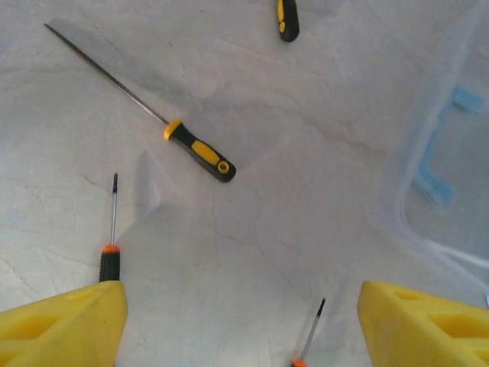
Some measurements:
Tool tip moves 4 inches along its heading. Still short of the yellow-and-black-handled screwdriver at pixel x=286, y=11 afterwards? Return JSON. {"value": true}
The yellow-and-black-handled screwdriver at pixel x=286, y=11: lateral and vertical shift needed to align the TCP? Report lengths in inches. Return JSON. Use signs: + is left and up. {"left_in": -1.5, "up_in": 3.7}
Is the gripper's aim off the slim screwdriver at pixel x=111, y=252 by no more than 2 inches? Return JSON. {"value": false}
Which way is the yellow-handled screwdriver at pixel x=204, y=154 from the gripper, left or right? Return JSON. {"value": "left"}
